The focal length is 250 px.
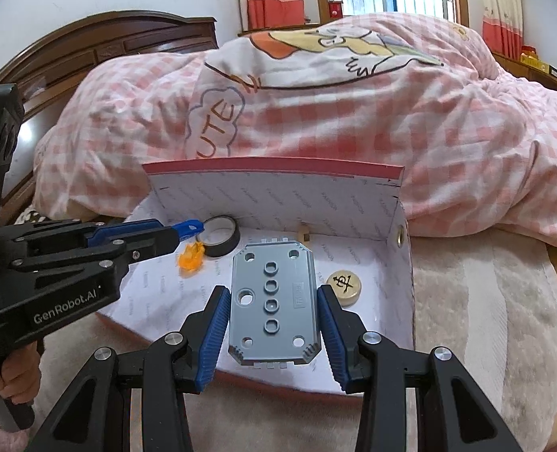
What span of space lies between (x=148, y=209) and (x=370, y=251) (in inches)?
10.13

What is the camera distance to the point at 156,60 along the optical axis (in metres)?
0.311

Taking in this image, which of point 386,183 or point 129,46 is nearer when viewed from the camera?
point 386,183

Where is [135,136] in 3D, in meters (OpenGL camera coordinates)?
(-0.182, 0.115, -0.262)

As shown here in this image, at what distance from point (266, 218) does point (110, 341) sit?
218 millimetres

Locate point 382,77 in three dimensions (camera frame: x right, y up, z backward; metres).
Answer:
(0.098, 0.140, -0.186)

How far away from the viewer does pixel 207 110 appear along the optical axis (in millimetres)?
264

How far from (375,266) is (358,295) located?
41 millimetres

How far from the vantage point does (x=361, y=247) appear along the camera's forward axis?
9.32 inches

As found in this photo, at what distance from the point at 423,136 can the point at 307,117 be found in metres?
0.113

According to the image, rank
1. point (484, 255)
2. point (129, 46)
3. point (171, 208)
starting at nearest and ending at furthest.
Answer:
point (484, 255) → point (171, 208) → point (129, 46)

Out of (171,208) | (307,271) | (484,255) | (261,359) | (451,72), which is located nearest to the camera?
(261,359)

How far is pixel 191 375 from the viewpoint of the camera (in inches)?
2.41

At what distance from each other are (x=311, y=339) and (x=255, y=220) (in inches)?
7.16

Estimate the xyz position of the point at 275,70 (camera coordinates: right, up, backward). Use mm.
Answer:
(-2, 171, -232)

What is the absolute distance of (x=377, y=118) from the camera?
0.642 ft

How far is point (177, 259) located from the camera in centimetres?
25.8

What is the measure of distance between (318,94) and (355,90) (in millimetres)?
36

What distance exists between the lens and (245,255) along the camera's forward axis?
5.09 inches

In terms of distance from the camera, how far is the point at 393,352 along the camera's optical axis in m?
0.065

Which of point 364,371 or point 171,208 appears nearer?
point 364,371

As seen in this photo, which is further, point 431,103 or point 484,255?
point 484,255

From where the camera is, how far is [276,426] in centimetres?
13.2
